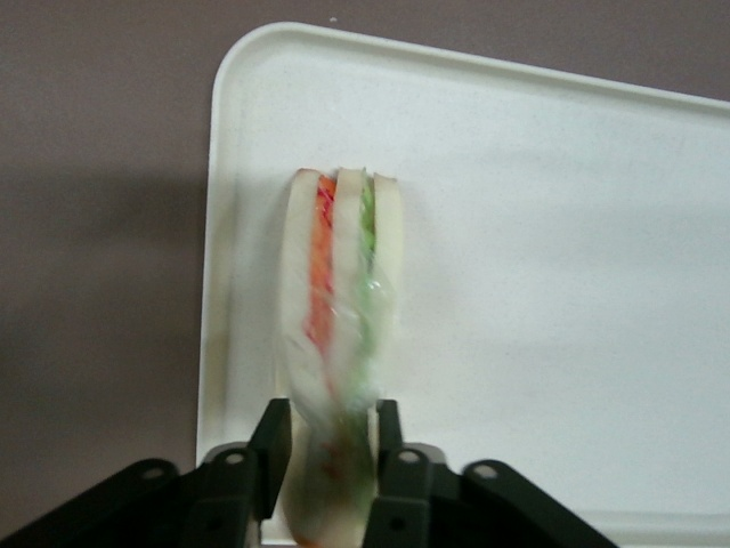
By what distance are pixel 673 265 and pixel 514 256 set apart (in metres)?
0.10

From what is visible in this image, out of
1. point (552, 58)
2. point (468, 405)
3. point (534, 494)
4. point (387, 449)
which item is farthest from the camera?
point (468, 405)

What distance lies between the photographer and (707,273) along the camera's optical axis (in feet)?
0.83

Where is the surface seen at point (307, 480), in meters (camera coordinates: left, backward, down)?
(0.020, -0.148, 0.067)

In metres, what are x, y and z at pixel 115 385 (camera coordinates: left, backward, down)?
(0.131, -0.228, 0.055)

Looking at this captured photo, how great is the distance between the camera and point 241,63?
197 millimetres

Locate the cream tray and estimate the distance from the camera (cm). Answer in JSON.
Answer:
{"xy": [548, 228], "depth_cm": 23.6}

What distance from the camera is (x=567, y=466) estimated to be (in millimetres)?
275

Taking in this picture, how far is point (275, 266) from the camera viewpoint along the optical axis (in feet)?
0.73

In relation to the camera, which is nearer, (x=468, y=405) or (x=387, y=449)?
(x=387, y=449)

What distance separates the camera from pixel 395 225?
0.18 metres

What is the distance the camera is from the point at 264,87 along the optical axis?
201mm

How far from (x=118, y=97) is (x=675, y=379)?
34.0 centimetres

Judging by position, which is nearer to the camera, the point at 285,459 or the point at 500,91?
the point at 285,459

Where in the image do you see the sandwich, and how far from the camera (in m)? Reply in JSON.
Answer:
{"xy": [342, 263], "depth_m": 0.153}

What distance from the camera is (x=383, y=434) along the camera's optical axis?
13.1cm

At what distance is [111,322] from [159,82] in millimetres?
117

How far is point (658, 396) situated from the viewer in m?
0.27

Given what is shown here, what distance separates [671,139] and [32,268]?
0.33m
